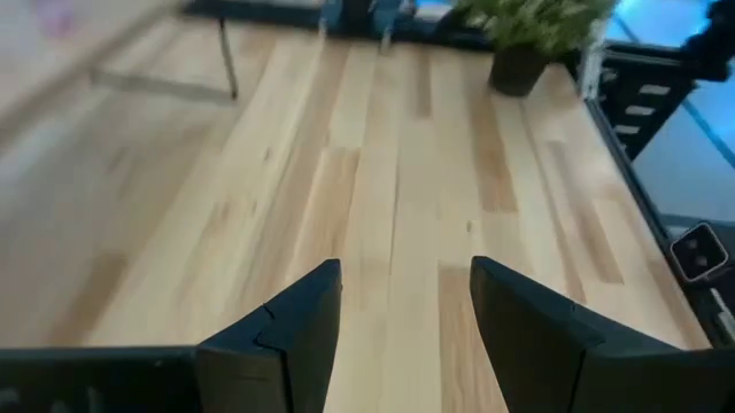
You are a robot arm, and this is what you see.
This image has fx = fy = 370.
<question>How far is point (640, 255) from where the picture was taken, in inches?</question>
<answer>14.6 inches.</answer>
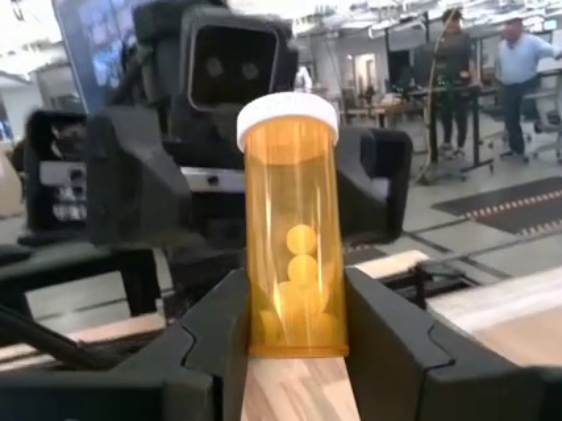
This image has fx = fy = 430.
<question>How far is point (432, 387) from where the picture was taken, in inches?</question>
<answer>2.4 inches.</answer>
